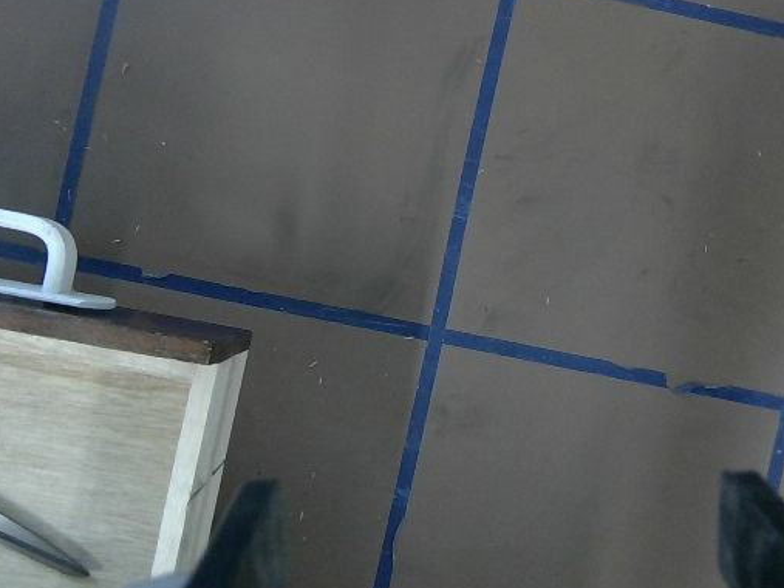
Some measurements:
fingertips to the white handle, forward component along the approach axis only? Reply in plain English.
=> About 14.5 cm.
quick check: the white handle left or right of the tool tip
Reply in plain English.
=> Left, judging by the image.
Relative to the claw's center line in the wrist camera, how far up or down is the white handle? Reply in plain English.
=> About 3.2 cm up.
